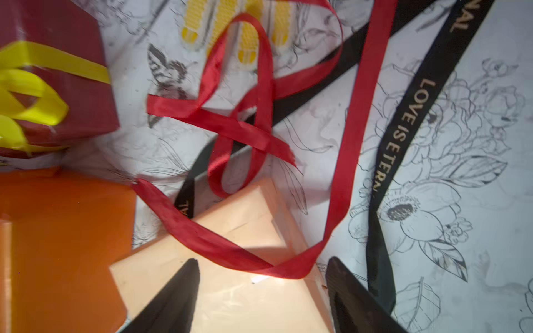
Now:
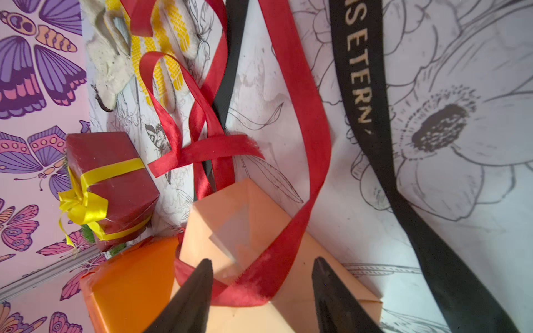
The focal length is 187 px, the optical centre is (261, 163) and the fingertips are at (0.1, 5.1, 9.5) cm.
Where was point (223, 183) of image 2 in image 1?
[250, 171]
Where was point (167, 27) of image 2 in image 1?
[267, 6]
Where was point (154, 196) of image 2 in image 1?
[112, 127]
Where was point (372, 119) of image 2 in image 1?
[378, 190]
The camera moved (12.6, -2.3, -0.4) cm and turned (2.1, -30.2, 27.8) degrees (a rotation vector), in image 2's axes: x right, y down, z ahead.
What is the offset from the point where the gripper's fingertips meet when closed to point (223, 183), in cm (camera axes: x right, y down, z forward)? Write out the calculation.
Same point in image 1: (250, 171)
Lens distortion: small
Without the rotation = (250, 171) rotated by (-2.1, 30.2, -27.8) degrees = (359, 158)
Parallax in x = 359 - 223 = 136 px
Pixels from centre = 359 - 261 = 98 px
Depth = (focal length * move right - pixels from centre * move ahead) / parallax = (187 * 12.6 - 98 * (-0.4)) / 136 = (2356.2 - (-39.2)) / 136 = 2395.4 / 136 = 17.6 cm
Right of the camera = (x - centre x) * depth / focal length = (223 - 261) * 17.6 / 187 = -3.6 cm
Down from the camera = (y - centre y) * depth / focal length = (183 - 163) * 17.6 / 187 = 1.9 cm
From the fingertips = (right, down, depth) - fingertips = (-3.6, 1.9, 17.6) - (0.1, 5.1, 9.5) = (-3.7, -3.2, 8.1) cm
Is that point where the fingertips would close? no
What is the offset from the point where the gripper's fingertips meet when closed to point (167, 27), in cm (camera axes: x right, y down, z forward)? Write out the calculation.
Same point in image 1: (267, 6)
Lens distortion: small
Without the rotation = (267, 6) rotated by (-2.1, 30.2, -27.8) degrees = (290, 2)
Parallax in x = 290 - 167 = 123 px
Pixels from centre = 290 - 261 = 29 px
Depth = (focal length * move right - pixels from centre * move ahead) / parallax = (187 * 12.6 - 29 * (-0.4)) / 123 = (2356.2 - (-11.6)) / 123 = 2367.8 / 123 = 19.3 cm
Right of the camera ~ -9.7 cm
Down from the camera ~ -13.1 cm
From the fingertips = (right, down, depth) - fingertips = (-9.7, -13.1, 19.3) - (0.1, 5.1, 9.5) = (-9.8, -18.2, 9.8) cm
Is that point where the fingertips would close? no
